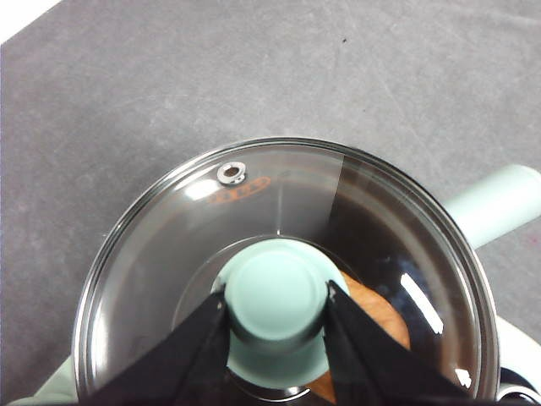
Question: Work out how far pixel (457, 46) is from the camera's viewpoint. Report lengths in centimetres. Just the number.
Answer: 39.8

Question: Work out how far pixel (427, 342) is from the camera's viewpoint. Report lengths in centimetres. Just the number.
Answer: 15.5

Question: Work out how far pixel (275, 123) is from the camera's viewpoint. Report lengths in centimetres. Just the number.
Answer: 36.1

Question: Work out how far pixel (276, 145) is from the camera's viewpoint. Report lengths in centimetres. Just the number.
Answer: 18.7

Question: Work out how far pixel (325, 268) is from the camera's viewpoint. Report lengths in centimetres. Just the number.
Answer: 12.5

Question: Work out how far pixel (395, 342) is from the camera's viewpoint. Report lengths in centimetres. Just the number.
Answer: 8.4

